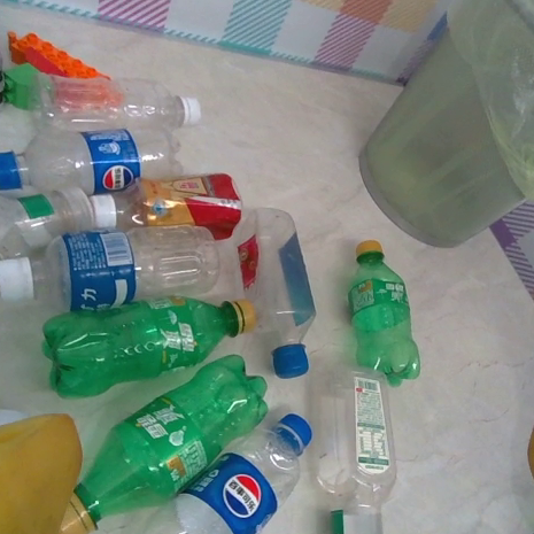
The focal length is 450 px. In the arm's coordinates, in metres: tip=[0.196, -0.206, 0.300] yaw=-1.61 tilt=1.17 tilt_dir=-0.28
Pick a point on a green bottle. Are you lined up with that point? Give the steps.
Green bottle: at (98, 349)
Spot straight below the gripper: below the picture
Offset right in the picture: about -0.033 m
Offset up in the picture: about 0.112 m
Picture right, in the arm's axes = (cos(yaw), sin(yaw)) = (cos(-1.61), sin(-1.61)) = (-0.039, -0.999)
Picture up, in the arm's axes = (-sin(yaw), cos(yaw)) = (0.999, -0.039)
Move = offset right * picture right + offset up * picture up = -0.033 * (-0.039, -0.999) + 0.112 * (0.999, -0.039) = (0.113, 0.029) m
New position = tip + move = (0.196, -0.206) + (0.113, 0.029) = (0.309, -0.177) m
Length of the move = sqrt(0.113^2 + 0.029^2) = 0.117 m
Lined up (within 0.02 m)? 0.117 >= 0.02, so no
